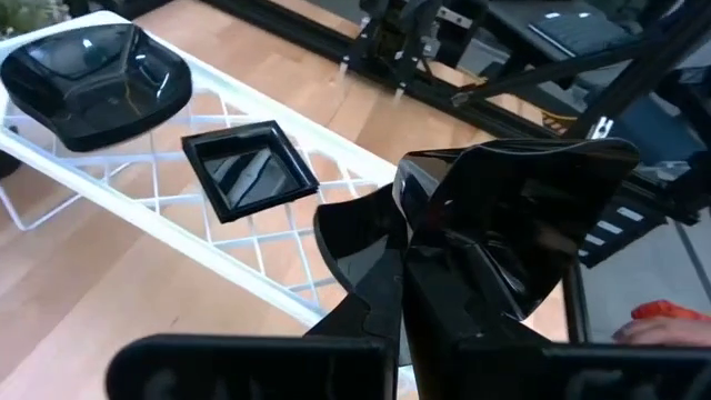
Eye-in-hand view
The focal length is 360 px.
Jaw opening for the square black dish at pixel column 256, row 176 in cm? 6.1 cm
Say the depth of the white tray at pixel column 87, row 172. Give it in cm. 21.1 cm
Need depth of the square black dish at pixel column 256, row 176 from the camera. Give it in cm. 22.1 cm
